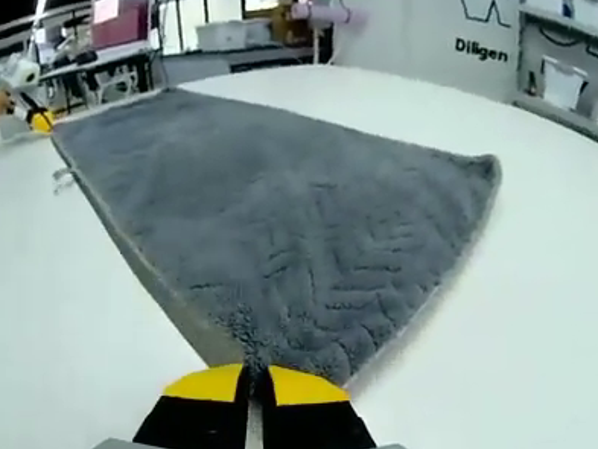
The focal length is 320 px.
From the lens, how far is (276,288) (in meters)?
0.168

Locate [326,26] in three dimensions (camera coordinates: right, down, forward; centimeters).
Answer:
(28.9, -164.9, 233.9)

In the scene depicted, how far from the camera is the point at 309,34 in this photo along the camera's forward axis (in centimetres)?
271.2

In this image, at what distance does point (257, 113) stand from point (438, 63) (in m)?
2.465

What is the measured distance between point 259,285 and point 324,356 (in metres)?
0.056

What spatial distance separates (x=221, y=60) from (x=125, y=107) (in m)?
1.913

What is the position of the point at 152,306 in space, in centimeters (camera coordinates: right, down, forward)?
(-8.4, 4.9, 17.0)

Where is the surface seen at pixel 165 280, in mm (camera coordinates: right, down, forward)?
(-78, 34, 177)

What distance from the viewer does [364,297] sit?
0.164m

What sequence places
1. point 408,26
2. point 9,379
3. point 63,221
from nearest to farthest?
point 9,379, point 63,221, point 408,26

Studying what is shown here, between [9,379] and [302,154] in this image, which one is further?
[302,154]

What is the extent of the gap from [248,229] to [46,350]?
15.3 cm

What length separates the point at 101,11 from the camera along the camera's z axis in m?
0.797

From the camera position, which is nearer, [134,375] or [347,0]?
[134,375]

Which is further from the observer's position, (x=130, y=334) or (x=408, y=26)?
(x=408, y=26)

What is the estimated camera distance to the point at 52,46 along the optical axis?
4.211 metres

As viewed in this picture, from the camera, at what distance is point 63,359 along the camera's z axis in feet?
0.421

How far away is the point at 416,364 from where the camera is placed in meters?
0.144

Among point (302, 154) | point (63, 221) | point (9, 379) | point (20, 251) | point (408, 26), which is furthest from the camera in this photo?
point (408, 26)

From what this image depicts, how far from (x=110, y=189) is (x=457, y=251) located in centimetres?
31.4

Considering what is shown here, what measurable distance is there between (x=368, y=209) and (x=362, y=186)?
3.7cm

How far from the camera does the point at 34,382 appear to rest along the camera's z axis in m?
0.112

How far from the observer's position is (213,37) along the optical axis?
2238 mm
